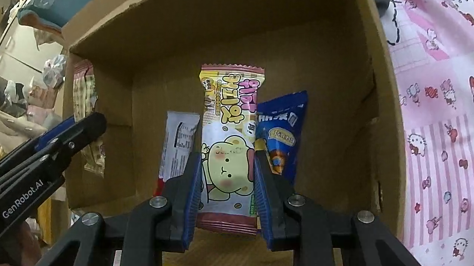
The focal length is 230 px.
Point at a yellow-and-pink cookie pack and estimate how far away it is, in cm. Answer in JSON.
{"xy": [231, 139], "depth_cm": 11.7}
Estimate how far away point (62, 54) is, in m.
2.02
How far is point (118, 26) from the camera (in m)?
0.18
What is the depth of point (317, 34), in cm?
18.7
